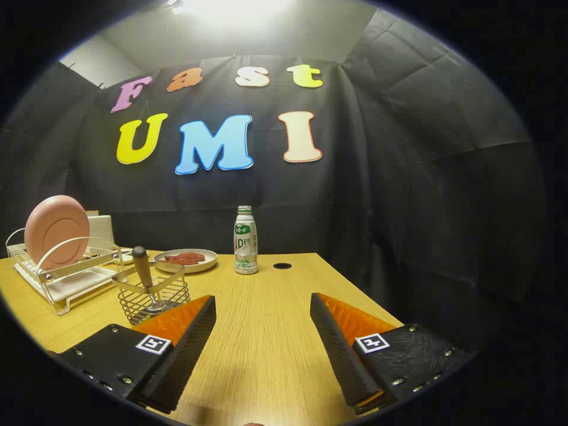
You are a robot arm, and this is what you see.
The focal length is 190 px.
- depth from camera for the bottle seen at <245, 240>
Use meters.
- 0.484m.
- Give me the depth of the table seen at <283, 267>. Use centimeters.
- 54.0cm.
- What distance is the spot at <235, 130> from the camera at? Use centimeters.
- 77.1cm.
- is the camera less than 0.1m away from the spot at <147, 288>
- No.
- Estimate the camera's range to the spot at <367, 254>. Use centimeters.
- 79.1cm.
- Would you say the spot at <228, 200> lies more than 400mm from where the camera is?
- Yes.
